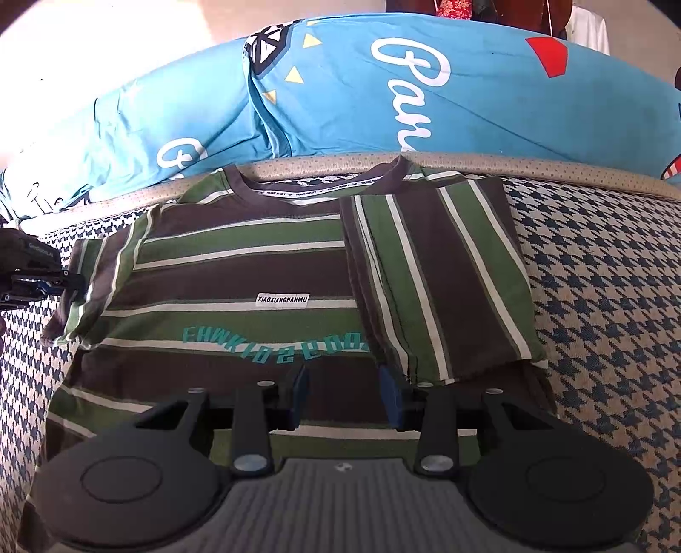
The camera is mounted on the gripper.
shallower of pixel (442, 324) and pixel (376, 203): pixel (442, 324)
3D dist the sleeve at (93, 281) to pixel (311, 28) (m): 0.365
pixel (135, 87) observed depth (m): 0.290
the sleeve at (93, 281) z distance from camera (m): 0.268
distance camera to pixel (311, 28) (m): 0.254
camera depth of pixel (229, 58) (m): 0.271
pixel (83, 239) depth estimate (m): 0.295
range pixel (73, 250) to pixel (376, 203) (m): 0.360
